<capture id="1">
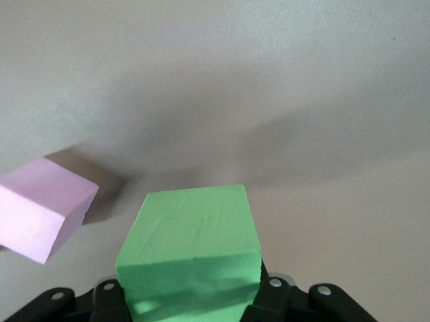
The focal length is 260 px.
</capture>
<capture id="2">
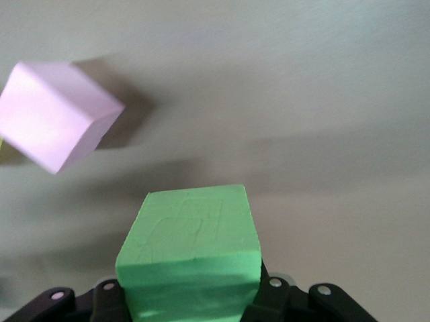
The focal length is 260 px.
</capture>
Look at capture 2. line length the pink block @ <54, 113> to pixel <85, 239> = 18.3 centimeters.
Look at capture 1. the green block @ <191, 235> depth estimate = 11.6 centimeters.
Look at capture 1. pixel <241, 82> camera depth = 22.1 centimeters.
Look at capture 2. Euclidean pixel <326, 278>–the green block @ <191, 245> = 26.6 centimeters.
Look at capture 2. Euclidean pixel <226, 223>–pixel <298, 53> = 16.6 centimeters.
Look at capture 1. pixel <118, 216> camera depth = 28.0 centimeters.
